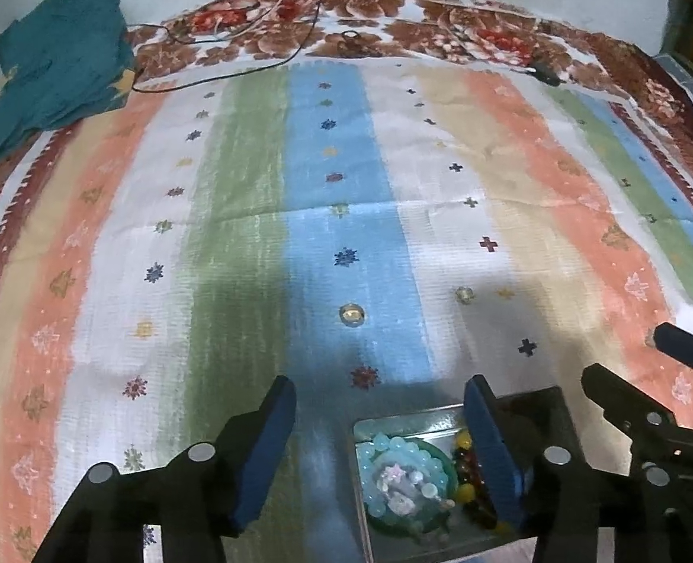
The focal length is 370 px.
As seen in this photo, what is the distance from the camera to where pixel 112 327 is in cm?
28.2

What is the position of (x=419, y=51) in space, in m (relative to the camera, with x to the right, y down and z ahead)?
(0.138, -0.476, 0.631)

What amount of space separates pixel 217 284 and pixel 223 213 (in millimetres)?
90

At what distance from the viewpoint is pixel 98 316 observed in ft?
0.942

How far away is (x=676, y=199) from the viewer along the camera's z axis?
1.454 feet

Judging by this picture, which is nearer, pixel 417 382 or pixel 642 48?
pixel 417 382

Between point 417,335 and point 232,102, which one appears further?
point 232,102

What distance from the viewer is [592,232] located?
36.2 centimetres

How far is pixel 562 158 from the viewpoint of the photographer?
1.467ft

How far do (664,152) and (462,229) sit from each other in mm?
665

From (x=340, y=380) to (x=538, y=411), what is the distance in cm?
14.5

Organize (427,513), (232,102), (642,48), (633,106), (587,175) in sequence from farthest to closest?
1. (642,48)
2. (633,106)
3. (232,102)
4. (587,175)
5. (427,513)

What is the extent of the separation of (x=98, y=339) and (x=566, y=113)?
78.8cm

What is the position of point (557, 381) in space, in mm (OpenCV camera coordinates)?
(176, 84, 260)

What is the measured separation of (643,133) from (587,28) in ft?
1.558

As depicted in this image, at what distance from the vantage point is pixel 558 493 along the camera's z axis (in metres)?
0.057

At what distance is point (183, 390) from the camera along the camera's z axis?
0.829 feet

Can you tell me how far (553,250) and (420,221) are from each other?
0.148 m

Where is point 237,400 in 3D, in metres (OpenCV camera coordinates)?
(-0.082, 0.087, 0.251)

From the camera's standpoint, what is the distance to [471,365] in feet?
0.902

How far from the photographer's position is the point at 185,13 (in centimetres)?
67.1

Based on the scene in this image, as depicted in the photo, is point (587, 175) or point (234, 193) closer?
point (234, 193)

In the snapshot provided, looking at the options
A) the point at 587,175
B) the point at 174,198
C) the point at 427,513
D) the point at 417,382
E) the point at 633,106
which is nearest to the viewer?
the point at 427,513
